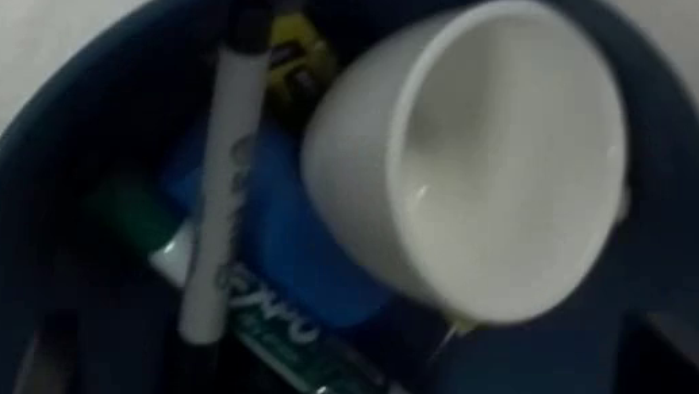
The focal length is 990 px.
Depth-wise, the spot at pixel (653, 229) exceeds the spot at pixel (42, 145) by 47 millimeters.
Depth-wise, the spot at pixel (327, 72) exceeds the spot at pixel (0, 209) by 39 millimeters.
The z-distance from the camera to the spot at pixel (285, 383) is 254 millimeters.
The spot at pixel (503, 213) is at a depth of 214 millimeters.
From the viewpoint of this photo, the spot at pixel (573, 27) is 201 millimeters away.
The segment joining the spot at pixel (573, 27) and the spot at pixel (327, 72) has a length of 53 millimeters.
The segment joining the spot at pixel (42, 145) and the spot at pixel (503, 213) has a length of 95 millimeters.
